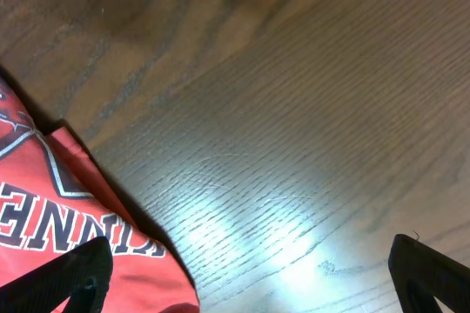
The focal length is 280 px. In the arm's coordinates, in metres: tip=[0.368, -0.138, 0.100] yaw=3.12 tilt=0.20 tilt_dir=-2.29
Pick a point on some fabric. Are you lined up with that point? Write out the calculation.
Fabric: at (43, 190)
Going straight down, the gripper lands at: (228, 162)
Error right in the picture ≈ -0.116 m
Error up in the picture ≈ -0.011 m
Picture right, in the arm's axes = (cos(yaw), sin(yaw)) = (cos(3.12), sin(3.12)) = (-1.000, 0.022)
Picture up, in the arm's axes = (-sin(yaw), cos(yaw)) = (-0.022, -1.000)
Move = error right · picture right + error up · picture up = -0.116 · (-1.000, 0.022) + (-0.011) · (-0.022, -1.000) = (0.116, 0.008) m
Goal = tip + move = (0.368, -0.138) + (0.116, 0.008) = (0.484, -0.130) m
Distance to move = √(0.116² + 0.008²) = 0.116 m
Lined up (within 0.02 m)? 0.116 ≥ 0.02, so no
